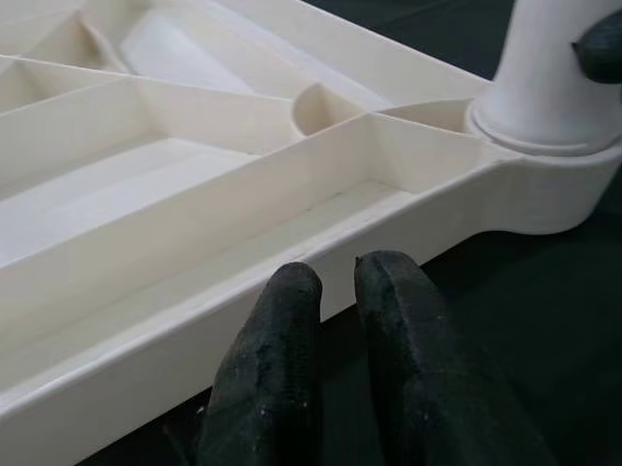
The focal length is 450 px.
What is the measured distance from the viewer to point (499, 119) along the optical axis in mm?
162

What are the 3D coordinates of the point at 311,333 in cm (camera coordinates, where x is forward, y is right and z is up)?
(7.4, 0.0, -1.7)

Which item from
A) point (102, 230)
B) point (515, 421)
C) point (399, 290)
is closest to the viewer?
point (515, 421)

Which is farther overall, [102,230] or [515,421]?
[102,230]

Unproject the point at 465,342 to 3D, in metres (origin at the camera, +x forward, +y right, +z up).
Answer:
(0.065, 0.023, -0.016)

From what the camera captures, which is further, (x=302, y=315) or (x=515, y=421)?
(x=302, y=315)

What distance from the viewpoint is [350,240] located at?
12.4cm

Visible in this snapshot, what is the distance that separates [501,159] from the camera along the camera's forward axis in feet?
0.509

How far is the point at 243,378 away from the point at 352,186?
0.144 m

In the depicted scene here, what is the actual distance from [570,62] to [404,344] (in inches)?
4.85

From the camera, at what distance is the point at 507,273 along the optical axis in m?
0.162

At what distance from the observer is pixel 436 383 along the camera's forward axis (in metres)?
0.058

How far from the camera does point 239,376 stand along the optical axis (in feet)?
0.210

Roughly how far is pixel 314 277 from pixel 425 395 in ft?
0.134

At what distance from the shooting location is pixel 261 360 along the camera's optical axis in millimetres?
65

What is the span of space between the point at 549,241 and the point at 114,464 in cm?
16.8

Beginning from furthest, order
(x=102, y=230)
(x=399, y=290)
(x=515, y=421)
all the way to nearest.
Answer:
(x=102, y=230)
(x=399, y=290)
(x=515, y=421)

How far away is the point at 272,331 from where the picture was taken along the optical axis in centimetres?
7.1

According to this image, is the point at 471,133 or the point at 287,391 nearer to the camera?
the point at 287,391

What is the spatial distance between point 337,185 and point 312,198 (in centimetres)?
1.3

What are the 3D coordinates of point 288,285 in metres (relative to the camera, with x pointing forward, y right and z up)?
(0.086, -0.004, -0.010)

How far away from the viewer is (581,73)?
14.0cm

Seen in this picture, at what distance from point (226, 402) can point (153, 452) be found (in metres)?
0.086
